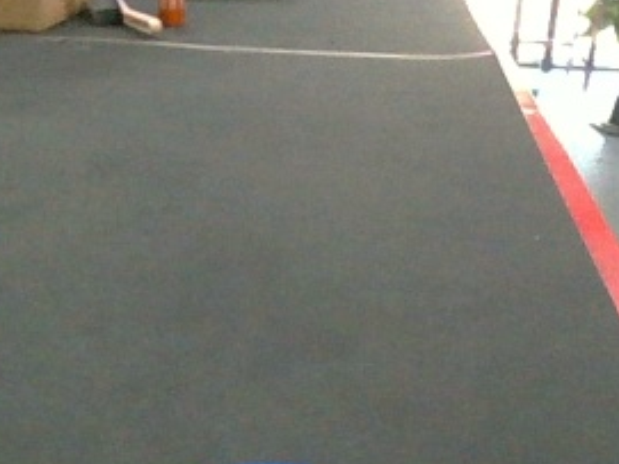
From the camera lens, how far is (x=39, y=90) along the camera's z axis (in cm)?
118.1

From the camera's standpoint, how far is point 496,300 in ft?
2.214

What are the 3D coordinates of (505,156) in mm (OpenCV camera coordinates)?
(212, -79, 993)

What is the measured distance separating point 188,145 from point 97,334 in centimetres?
42.7

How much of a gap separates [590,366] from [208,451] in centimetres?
26.0

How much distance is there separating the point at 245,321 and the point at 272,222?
0.192m

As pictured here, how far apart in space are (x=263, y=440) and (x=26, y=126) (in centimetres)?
66.1

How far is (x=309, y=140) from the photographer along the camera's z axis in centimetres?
102.2

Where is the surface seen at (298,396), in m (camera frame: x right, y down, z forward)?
(-0.006, 0.098, 0.532)

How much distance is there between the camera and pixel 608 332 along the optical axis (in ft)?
2.070

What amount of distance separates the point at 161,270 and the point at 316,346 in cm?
16.8

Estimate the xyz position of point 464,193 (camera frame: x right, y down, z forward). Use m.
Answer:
(0.150, -0.036, 0.888)

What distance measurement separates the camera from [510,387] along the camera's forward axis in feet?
1.810

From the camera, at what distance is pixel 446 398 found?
53.7 centimetres

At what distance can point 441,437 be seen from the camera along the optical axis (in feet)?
1.624

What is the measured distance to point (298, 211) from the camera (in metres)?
0.830

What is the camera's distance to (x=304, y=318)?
63.3cm
